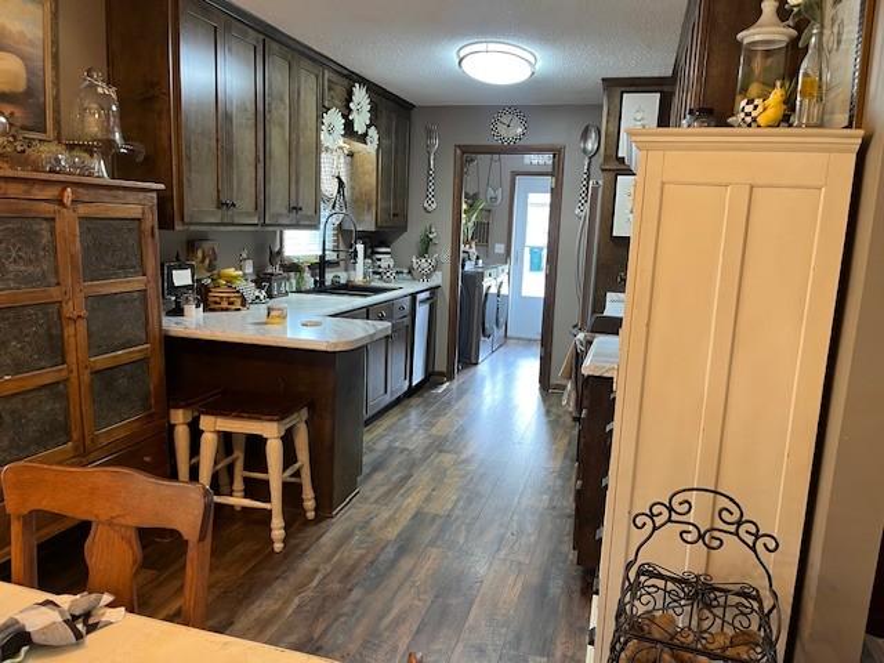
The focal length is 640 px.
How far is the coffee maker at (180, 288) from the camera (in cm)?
325.6
